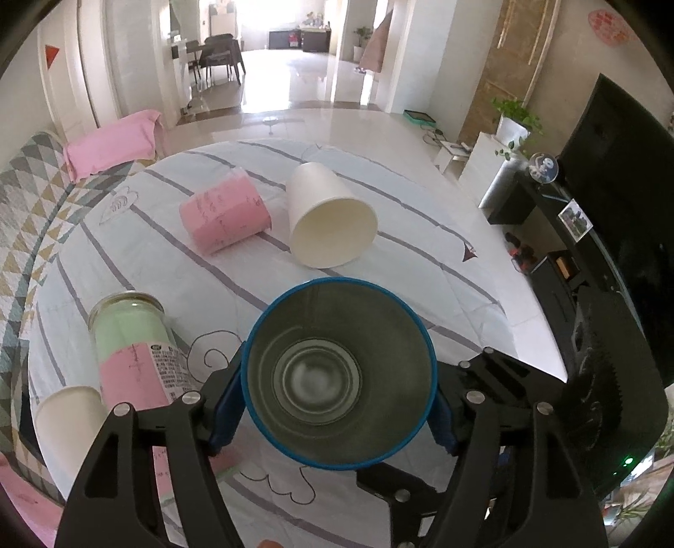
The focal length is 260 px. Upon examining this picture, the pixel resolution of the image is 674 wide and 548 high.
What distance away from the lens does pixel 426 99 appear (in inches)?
85.95

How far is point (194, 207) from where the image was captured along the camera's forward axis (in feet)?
0.62

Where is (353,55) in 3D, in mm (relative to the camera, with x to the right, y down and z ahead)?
(419, -4203, 3541)

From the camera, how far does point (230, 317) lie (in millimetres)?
195

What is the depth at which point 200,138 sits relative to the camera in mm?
1810

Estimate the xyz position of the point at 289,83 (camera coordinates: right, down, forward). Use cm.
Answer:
(-56.8, -261.4, 274.1)

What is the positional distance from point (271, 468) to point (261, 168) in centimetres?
31.6

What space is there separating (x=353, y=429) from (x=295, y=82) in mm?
3827

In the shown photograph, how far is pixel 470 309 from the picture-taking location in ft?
0.71

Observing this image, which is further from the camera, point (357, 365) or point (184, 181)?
point (184, 181)

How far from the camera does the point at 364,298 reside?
0.318 feet

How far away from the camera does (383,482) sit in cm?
9.1

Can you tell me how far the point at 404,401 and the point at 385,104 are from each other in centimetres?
294.2

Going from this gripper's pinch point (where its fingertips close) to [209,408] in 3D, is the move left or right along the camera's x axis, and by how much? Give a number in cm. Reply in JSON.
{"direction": "left", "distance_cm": 3.9}

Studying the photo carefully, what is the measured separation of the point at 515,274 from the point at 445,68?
2.12m

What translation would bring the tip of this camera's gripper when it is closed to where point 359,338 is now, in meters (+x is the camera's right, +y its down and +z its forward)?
(0.013, -0.008, -0.020)

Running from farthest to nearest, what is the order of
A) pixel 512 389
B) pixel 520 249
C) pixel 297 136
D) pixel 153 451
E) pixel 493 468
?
pixel 297 136 → pixel 520 249 → pixel 512 389 → pixel 153 451 → pixel 493 468

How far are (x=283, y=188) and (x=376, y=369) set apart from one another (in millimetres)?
238

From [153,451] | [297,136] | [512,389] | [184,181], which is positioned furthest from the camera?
[297,136]

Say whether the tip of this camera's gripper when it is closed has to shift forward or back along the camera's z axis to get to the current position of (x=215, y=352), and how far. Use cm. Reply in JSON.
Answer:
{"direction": "forward", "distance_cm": 4.6}

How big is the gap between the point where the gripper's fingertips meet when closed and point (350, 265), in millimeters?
113

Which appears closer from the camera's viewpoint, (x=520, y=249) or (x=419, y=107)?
(x=520, y=249)

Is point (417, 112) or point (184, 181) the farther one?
point (417, 112)

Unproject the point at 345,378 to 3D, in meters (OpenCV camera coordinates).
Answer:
(0.007, 0.048, 0.117)

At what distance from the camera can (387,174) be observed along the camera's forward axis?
318 millimetres

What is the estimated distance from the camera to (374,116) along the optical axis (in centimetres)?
219.6

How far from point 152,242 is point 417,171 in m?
1.77
